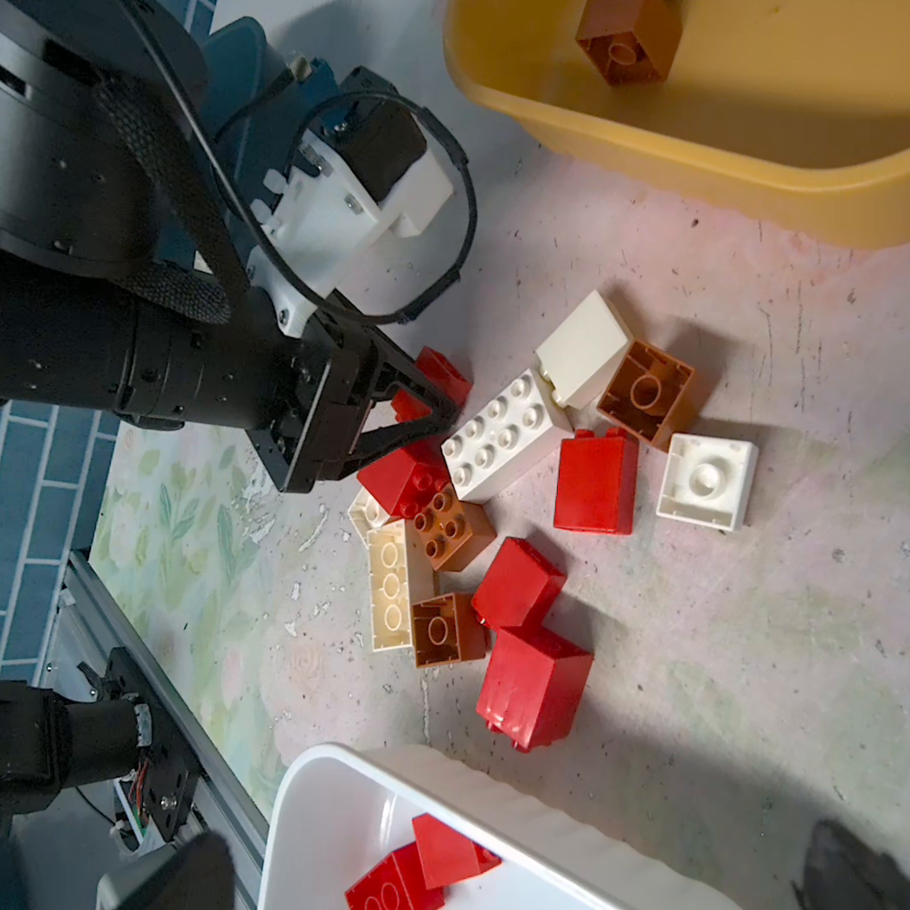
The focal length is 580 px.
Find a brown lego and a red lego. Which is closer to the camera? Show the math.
Brown lego: at (646, 400), depth ≈ 24.7 cm
Red lego: at (393, 900), depth ≈ 29.4 cm
Compare the depths: 24.7 < 29.4
Closer: brown lego
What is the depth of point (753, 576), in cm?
22.5
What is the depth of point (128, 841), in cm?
53.2
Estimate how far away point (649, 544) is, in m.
0.253
